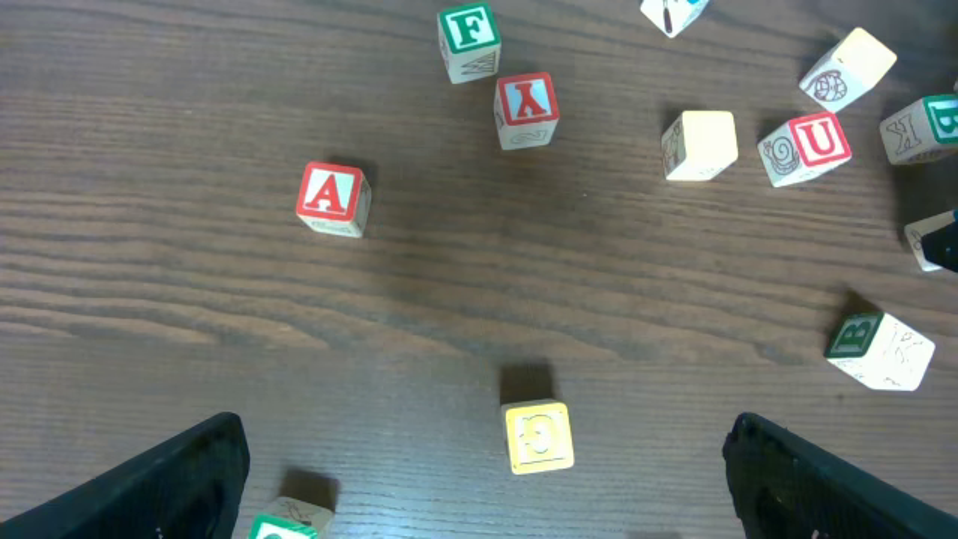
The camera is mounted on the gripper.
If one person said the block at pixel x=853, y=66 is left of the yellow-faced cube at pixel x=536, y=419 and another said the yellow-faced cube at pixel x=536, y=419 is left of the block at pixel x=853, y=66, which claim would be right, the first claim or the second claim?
the second claim
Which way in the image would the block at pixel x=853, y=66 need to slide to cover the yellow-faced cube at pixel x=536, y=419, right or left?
left
